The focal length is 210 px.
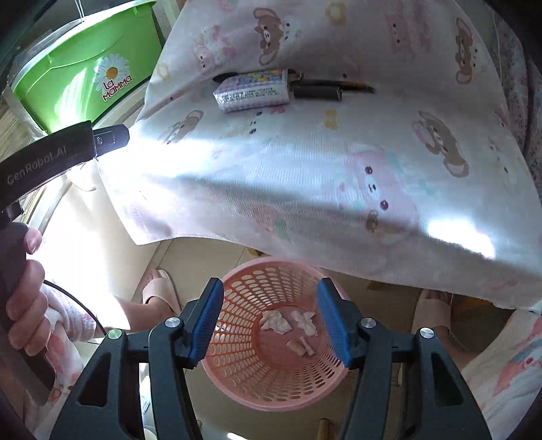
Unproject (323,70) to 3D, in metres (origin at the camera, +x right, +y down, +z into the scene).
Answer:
(0.066, -0.199, 0.201)

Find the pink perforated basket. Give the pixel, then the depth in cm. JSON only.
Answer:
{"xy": [237, 338], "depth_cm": 38.8}

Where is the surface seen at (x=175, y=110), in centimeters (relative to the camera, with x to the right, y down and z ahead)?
(-13.1, -16.4, 23.3)

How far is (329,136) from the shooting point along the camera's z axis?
0.146 meters

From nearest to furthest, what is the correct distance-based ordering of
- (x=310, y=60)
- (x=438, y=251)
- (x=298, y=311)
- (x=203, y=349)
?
(x=203, y=349), (x=438, y=251), (x=310, y=60), (x=298, y=311)

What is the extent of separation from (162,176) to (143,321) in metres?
0.380

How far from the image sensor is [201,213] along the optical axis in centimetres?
17.7

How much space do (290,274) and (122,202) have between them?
301mm

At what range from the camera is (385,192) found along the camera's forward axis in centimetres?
11.1

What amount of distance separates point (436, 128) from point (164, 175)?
10.34 inches

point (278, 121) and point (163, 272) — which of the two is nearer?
point (278, 121)

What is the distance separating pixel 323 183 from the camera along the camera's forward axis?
0.123 m

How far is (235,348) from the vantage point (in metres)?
0.362

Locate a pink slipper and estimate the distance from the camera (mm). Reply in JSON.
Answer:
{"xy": [159, 288], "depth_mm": 508}

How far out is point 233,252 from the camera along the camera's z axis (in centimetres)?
59.2

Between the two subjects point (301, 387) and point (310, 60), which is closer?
point (310, 60)

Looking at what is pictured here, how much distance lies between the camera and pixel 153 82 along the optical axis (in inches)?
9.34

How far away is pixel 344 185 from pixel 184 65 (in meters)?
0.294

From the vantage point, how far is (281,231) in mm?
142
